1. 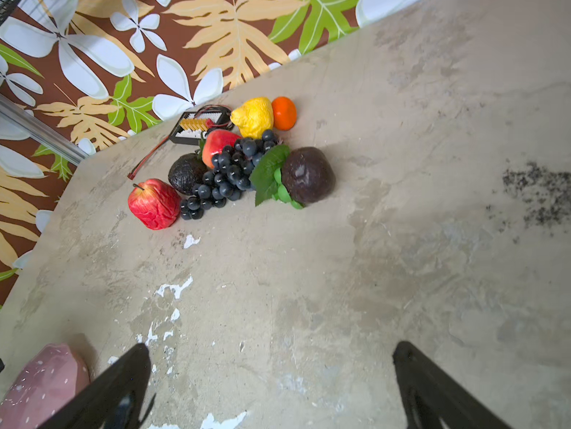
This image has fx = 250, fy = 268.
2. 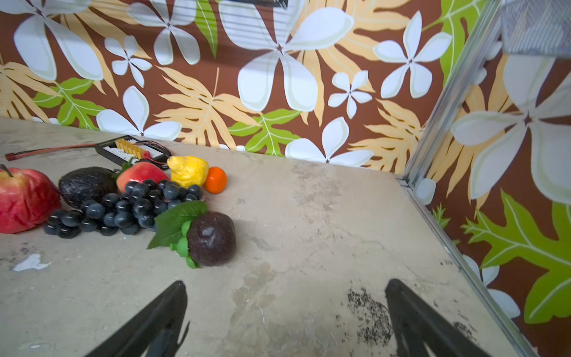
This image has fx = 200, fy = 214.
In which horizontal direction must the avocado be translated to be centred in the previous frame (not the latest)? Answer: Right.
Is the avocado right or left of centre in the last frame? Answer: Left.
